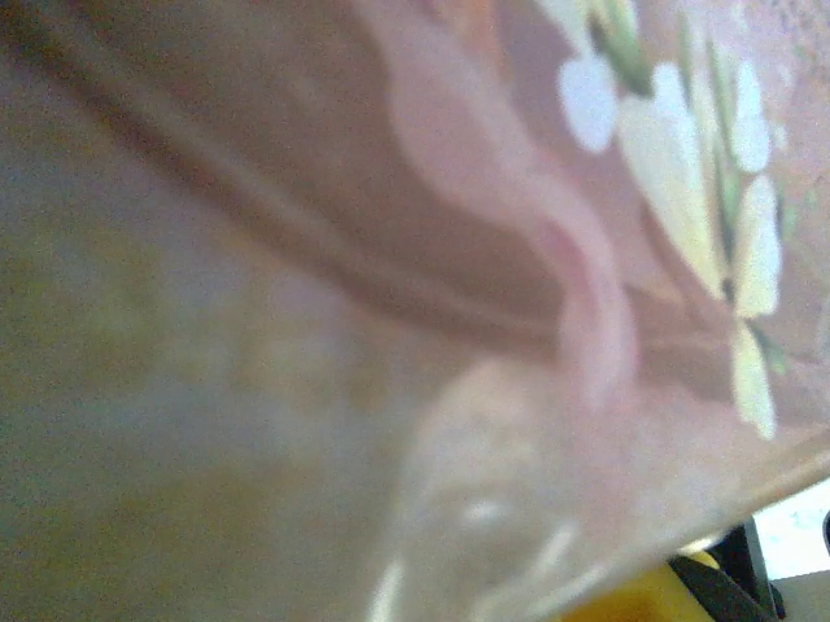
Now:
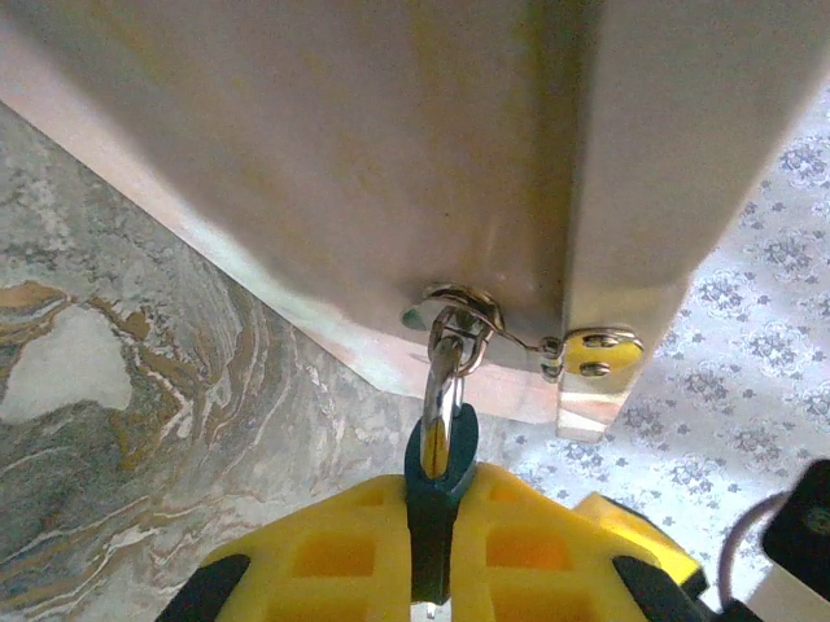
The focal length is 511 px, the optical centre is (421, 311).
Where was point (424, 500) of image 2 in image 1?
on the gripper
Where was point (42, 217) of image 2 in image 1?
out of view
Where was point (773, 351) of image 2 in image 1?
out of view
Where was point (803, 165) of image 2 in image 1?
out of view
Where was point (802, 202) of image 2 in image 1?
out of view
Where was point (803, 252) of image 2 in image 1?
out of view
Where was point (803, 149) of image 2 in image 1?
out of view
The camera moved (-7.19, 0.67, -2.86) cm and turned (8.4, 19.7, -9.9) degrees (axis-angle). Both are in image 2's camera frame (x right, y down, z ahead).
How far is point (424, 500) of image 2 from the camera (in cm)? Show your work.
In image 1: it moves with the camera, so can't triangulate
Depth: about 7.7 cm
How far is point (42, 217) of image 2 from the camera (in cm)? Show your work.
In image 1: out of view, so can't triangulate
Depth: about 7.1 cm
